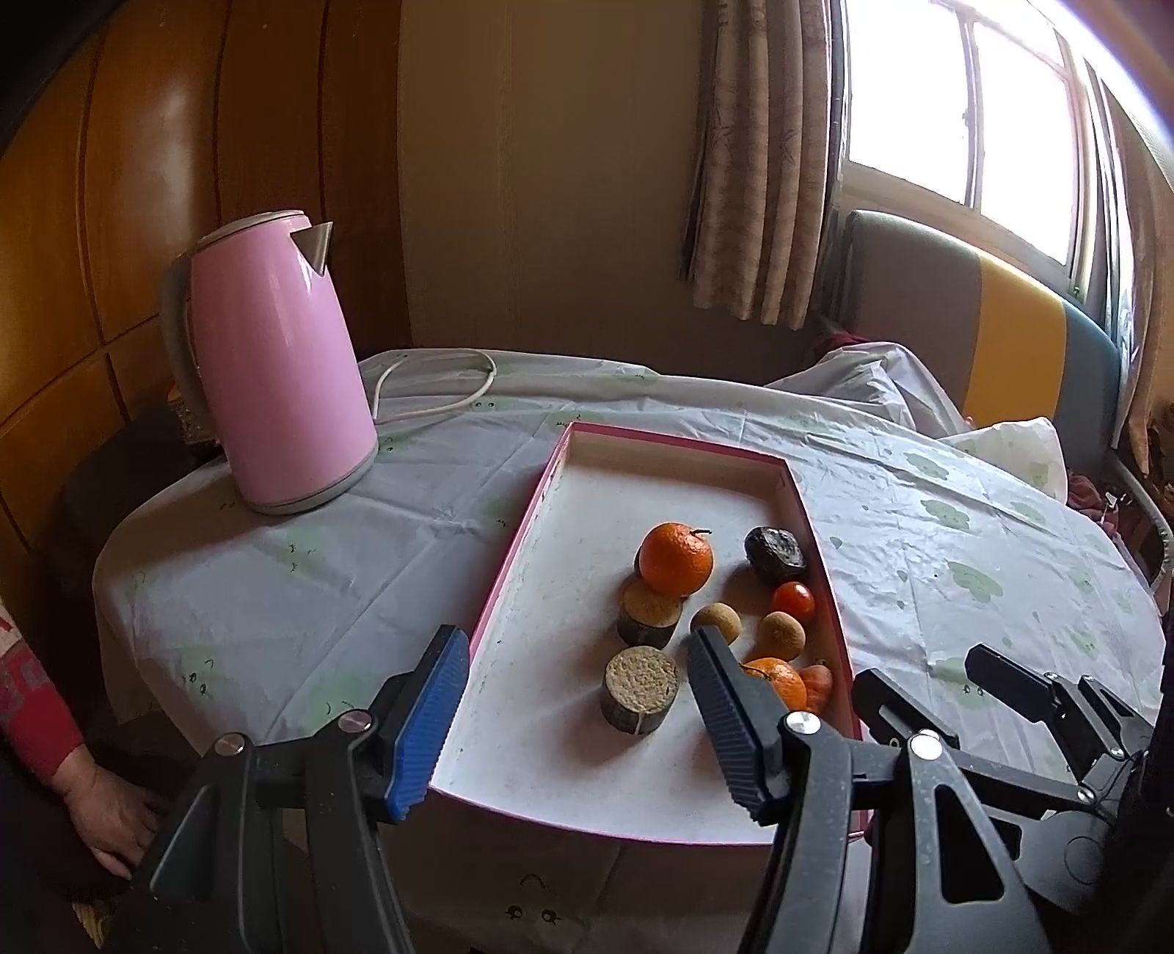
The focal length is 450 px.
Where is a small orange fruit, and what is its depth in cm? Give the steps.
Pixel: (674, 558)
Endpoints: (639, 551), (711, 569)
Span in the image = √((711 - 639)² + (569 - 551)²) = 74 px
Physical span ≈ 3.8 cm
Distance from the camera = focal length · physical span / span in the image = 450 · 3.8 / 74 = 23.1 cm
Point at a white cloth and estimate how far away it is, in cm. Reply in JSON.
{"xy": [254, 624], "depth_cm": 23.1}
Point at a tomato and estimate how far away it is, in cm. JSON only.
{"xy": [792, 597], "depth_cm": 23.5}
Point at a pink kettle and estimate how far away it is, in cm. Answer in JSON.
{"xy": [258, 352], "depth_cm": 24.9}
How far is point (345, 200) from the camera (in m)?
1.028
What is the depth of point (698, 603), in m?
0.259
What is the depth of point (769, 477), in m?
0.349
